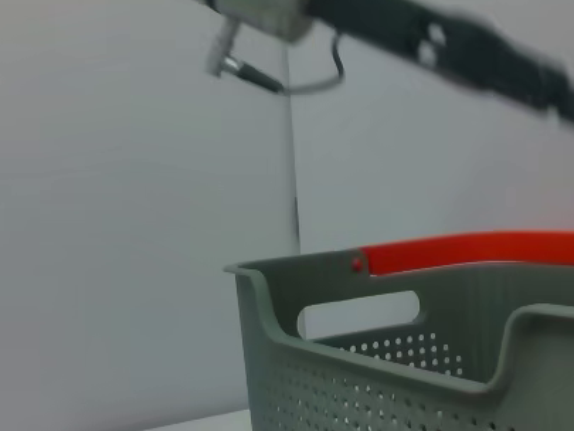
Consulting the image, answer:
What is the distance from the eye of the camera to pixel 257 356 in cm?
53.8

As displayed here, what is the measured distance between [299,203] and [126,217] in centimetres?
19.9

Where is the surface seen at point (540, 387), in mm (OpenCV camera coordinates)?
(96, 66, 333)

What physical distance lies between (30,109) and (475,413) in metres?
0.632

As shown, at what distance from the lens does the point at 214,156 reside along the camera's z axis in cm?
94.2

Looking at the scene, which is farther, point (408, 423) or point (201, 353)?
point (201, 353)

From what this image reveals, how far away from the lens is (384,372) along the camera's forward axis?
40.7 cm

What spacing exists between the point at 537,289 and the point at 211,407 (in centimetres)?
42.3

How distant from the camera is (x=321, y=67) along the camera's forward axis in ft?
2.997

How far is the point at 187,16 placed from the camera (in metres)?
0.924

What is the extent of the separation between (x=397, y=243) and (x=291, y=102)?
0.346m

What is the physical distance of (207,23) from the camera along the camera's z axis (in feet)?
3.062

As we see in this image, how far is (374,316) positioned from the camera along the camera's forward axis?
2.901 feet

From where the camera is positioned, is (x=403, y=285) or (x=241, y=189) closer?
(x=403, y=285)

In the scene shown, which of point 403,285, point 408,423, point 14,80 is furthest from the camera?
point 14,80

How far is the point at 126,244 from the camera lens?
2.970ft

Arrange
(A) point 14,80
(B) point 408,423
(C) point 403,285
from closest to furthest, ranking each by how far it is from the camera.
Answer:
(B) point 408,423, (C) point 403,285, (A) point 14,80

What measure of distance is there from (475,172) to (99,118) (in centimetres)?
38.9

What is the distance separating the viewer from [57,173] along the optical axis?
2.873 ft

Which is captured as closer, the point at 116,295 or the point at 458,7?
the point at 458,7

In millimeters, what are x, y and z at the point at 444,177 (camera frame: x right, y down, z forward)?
(138, -33, 772)

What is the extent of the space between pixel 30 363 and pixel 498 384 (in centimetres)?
63.1

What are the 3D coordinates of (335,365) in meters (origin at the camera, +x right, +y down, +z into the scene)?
(0.025, 0.078, 0.449)
